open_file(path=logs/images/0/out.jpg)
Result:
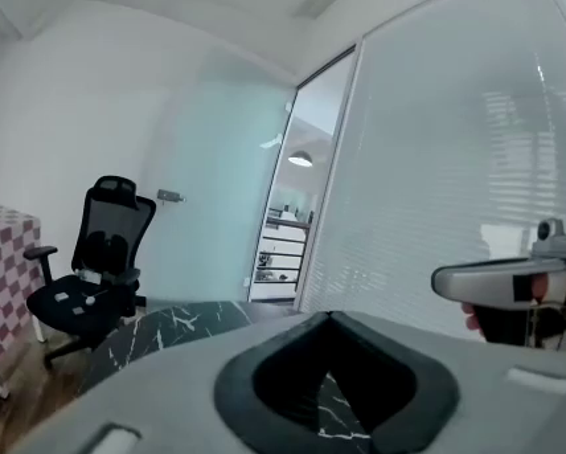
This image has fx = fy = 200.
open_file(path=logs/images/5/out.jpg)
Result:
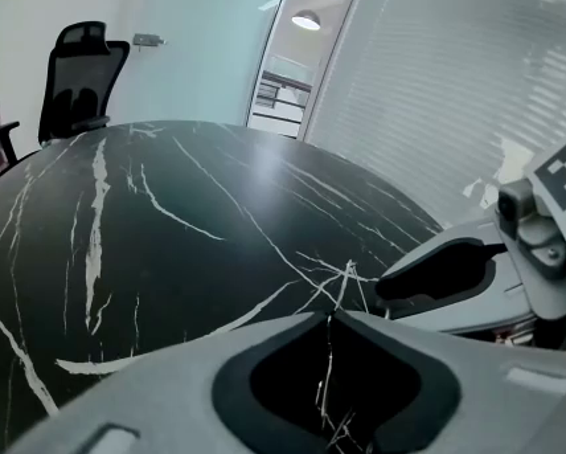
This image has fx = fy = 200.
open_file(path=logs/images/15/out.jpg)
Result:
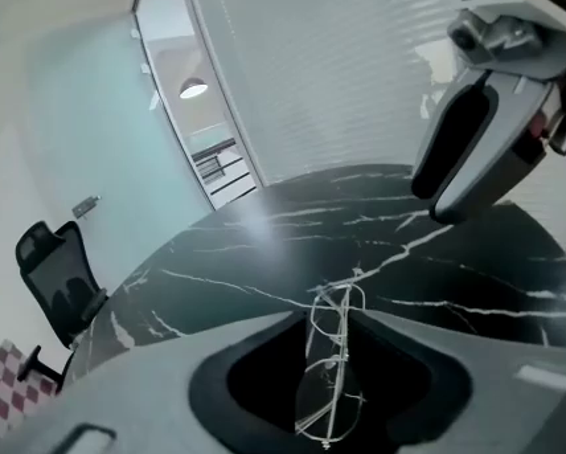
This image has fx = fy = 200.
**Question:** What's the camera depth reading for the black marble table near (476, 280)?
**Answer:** I'd estimate 4.6 in.

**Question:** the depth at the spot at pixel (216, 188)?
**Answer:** I'd say 81.8 in.

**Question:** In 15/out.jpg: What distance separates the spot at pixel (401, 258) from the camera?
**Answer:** Roughly 7.1 in.

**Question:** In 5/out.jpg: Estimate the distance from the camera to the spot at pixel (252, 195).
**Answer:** Depth: 10.9 in.

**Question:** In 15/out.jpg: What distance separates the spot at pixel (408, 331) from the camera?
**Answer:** I'd say 2.3 in.

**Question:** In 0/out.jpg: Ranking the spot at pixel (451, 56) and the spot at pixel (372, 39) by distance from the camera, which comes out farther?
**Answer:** The spot at pixel (372, 39) is the more distant one.

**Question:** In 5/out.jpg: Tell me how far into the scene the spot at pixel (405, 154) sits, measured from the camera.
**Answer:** I'd estimate 18.7 in.

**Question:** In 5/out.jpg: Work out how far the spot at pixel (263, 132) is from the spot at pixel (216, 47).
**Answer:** It's about 47.0 in.

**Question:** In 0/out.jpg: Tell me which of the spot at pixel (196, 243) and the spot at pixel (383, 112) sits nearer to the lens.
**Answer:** The spot at pixel (383, 112) is closer to the camera.

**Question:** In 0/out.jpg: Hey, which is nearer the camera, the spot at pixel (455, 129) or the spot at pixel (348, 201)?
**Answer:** Pretty sure it's the spot at pixel (455, 129).

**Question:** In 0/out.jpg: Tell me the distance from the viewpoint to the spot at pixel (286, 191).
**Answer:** It's roughly 98.4 in from the lens.

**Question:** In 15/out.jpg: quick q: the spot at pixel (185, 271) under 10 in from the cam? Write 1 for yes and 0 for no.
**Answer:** 0

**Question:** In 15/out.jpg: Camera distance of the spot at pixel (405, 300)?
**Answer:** Depth: 5.6 in.

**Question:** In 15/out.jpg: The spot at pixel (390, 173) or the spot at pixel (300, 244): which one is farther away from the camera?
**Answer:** The spot at pixel (390, 173), by depth.

